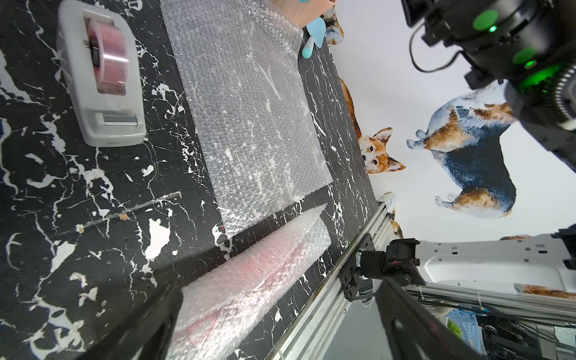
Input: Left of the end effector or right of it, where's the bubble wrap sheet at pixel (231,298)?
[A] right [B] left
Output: [B] left
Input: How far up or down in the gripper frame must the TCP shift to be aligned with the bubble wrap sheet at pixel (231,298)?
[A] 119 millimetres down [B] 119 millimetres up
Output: [A] 119 millimetres down
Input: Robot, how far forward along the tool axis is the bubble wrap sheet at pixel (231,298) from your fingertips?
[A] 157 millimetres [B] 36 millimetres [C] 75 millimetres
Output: [C] 75 millimetres
